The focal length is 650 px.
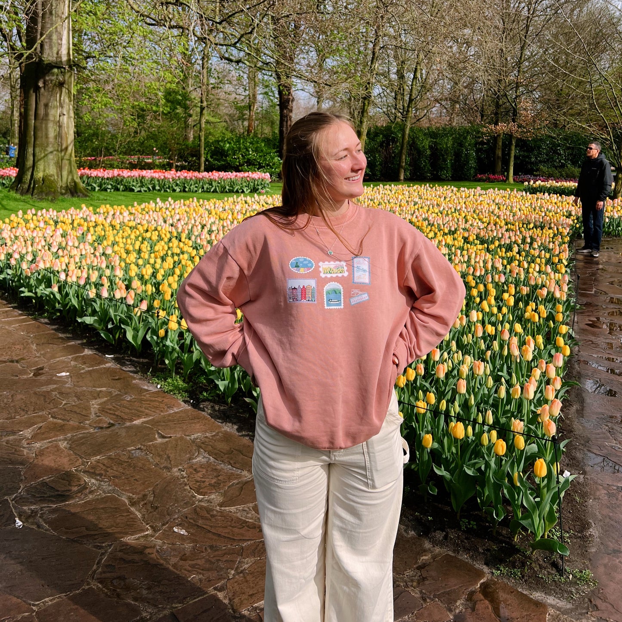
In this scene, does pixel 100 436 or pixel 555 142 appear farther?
pixel 555 142

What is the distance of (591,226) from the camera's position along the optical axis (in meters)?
9.97

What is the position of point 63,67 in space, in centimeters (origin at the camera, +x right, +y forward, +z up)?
(-468, 1223, 460)

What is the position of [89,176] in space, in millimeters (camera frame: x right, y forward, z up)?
(-5780, 16906, 3509)

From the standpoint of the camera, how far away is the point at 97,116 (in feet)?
82.6

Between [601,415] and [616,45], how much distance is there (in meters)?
22.5

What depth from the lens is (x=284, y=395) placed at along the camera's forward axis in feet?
5.29

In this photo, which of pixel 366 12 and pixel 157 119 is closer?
pixel 366 12

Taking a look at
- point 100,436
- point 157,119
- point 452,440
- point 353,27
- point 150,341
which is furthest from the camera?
point 157,119

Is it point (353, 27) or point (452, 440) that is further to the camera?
point (353, 27)

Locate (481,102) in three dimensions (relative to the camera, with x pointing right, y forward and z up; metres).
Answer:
(7.96, 30.23, 9.75)

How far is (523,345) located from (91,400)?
271 centimetres

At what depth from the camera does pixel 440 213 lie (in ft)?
36.7

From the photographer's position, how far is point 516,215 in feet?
37.1

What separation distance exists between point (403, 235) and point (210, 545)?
62.6 inches

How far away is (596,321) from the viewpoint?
20.0 feet

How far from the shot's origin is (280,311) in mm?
1624

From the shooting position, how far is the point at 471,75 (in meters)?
18.5

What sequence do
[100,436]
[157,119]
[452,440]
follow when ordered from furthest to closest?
[157,119] > [100,436] > [452,440]

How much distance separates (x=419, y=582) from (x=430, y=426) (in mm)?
827

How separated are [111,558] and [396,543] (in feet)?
3.69

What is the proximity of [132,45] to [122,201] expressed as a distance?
10.7ft

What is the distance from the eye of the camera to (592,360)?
4.96 metres
